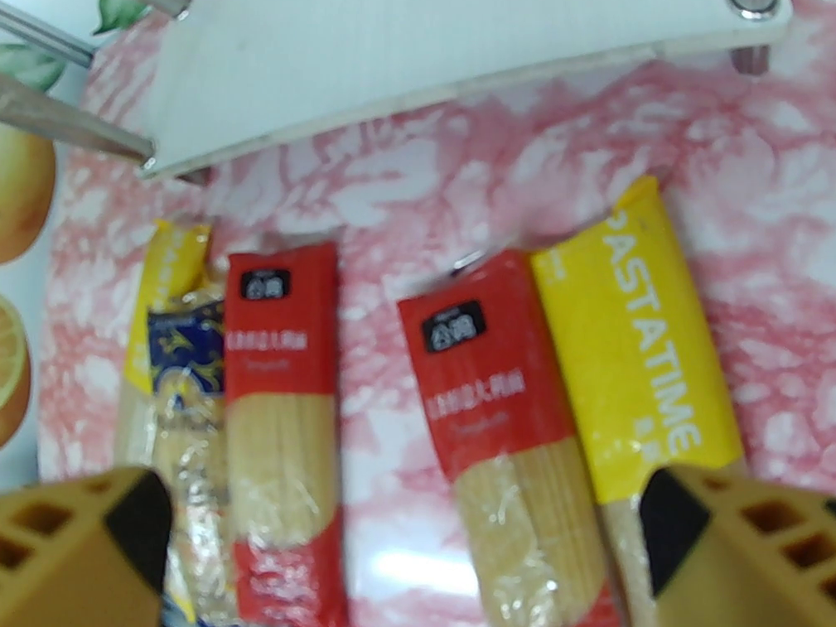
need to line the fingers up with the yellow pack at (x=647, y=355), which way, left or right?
Right.
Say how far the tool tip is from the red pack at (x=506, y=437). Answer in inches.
7.2 in.
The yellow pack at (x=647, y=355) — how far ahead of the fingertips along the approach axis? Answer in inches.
5.3 in.
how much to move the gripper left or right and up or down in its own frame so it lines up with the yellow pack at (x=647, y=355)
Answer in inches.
4.5 in right, 2.9 in down.
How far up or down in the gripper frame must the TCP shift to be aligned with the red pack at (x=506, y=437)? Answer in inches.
4.7 in down.
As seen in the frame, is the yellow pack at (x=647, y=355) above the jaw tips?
Yes.
